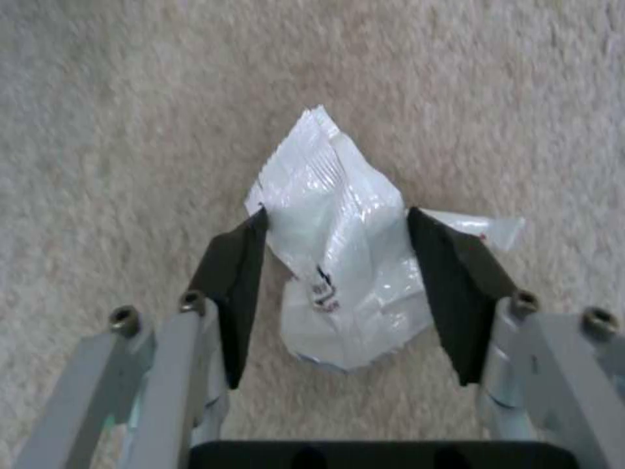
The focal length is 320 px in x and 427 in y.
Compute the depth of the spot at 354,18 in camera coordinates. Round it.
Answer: 0.13 m
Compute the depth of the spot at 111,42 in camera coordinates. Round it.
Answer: 0.13 m
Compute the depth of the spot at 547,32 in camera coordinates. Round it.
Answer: 0.13 m
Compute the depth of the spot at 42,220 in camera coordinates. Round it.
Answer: 0.13 m
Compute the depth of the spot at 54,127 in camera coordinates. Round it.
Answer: 0.13 m
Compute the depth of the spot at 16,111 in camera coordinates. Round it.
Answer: 0.12 m
